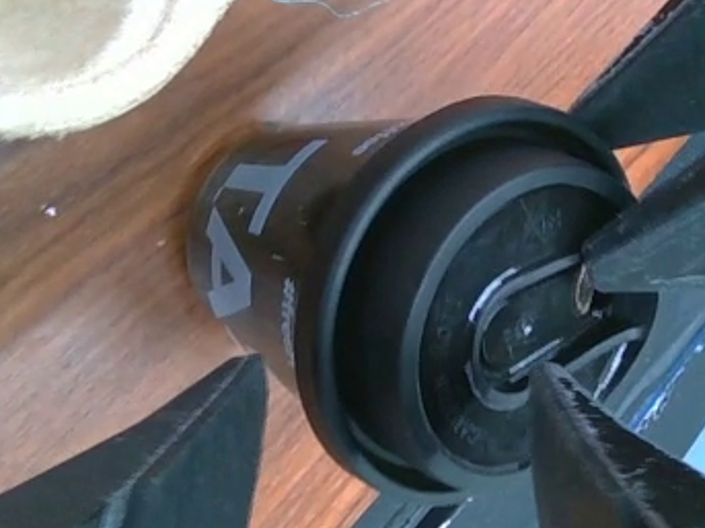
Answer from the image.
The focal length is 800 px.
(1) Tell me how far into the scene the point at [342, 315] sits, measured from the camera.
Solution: Approximately 0.153m
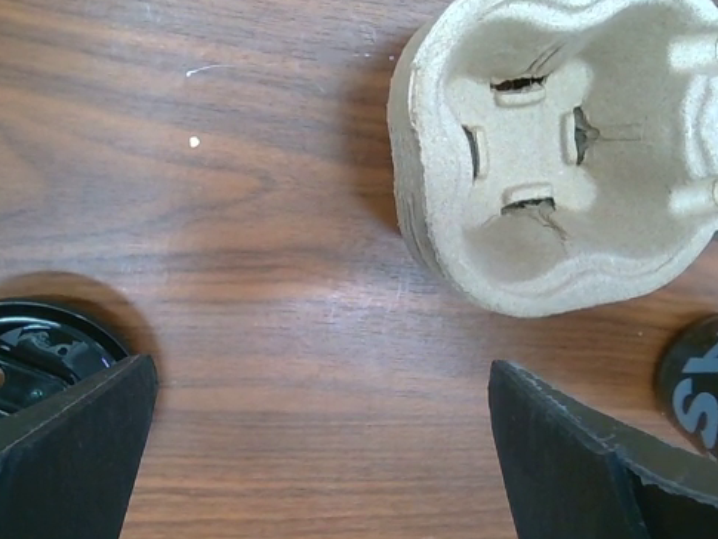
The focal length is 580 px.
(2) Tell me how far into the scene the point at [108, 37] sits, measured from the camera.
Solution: Approximately 0.217m
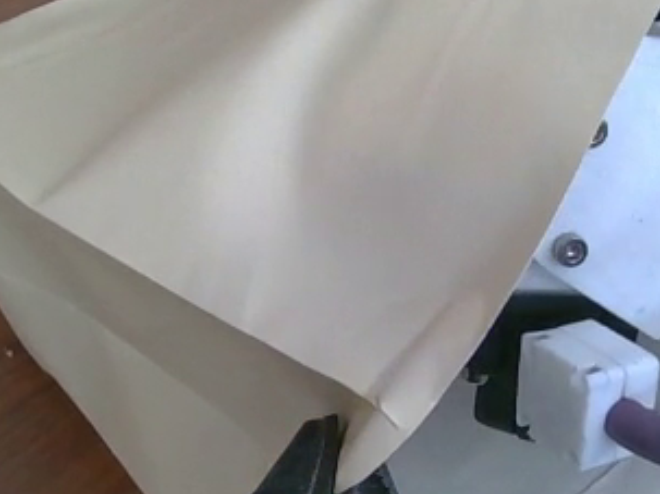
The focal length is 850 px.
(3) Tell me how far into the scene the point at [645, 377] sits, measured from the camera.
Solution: Approximately 0.133m
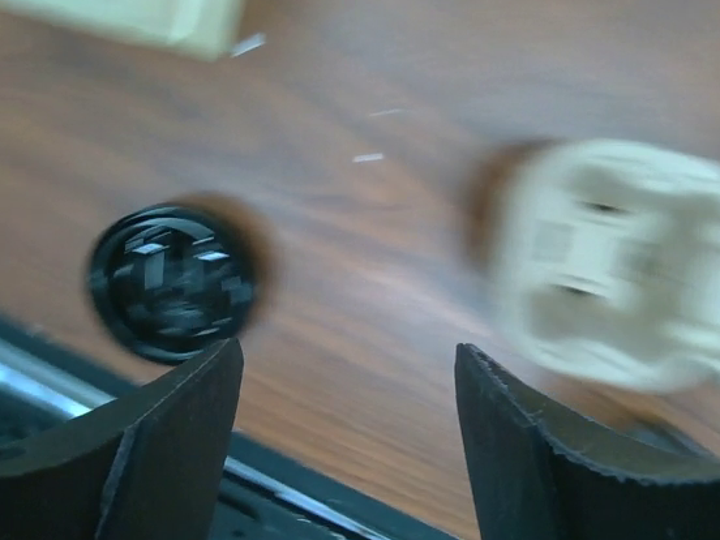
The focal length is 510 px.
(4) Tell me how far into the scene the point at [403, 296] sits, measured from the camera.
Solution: Approximately 0.304m
